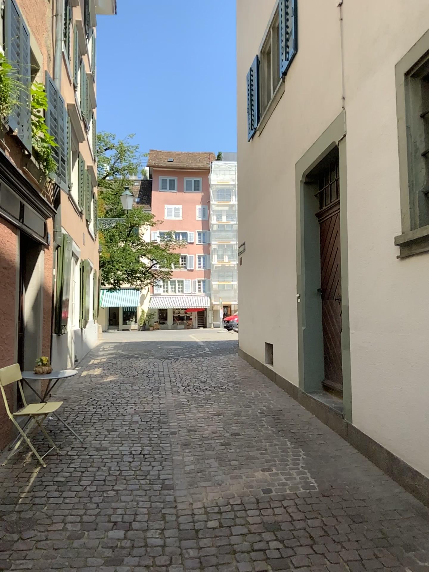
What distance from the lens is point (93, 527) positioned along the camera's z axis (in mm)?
2955

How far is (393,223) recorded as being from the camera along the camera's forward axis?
3.62m

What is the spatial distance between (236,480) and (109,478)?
3.27ft

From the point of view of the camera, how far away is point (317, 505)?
3232 mm

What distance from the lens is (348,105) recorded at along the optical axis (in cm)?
456

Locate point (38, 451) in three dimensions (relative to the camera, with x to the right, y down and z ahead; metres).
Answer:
(-1.60, 1.51, 4.30)

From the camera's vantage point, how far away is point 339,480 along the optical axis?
12.0 ft

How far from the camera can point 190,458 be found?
4184 millimetres

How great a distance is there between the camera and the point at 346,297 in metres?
4.59

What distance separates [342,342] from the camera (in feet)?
15.4

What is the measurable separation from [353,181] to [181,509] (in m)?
3.19

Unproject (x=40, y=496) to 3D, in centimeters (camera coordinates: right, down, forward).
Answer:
(-124, 150, 338)

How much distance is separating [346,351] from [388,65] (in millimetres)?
2529

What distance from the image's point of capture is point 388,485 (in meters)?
3.56

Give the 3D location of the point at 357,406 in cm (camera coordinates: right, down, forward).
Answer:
(132, 114, 443)

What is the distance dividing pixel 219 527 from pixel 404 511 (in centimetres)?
122
